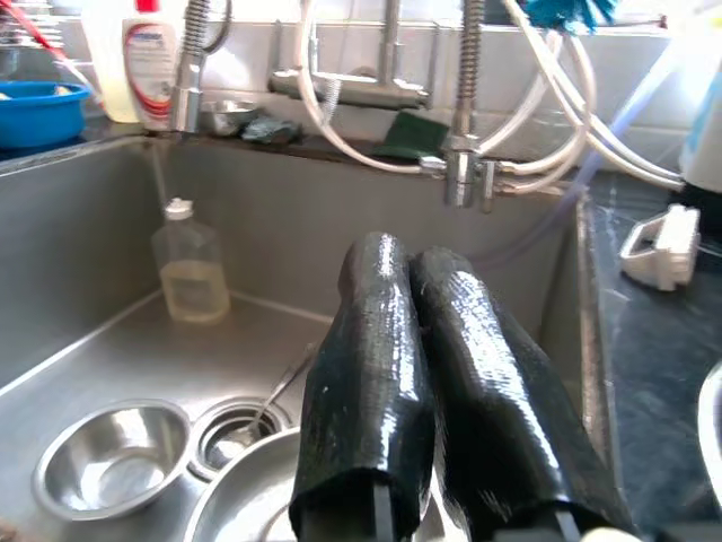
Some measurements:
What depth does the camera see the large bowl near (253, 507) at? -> ~37.8 centimetres
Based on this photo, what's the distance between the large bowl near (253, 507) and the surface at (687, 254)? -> ~37.0 centimetres
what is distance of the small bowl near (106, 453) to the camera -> ~42.4 centimetres
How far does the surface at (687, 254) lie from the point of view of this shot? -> ~24.3 centimetres
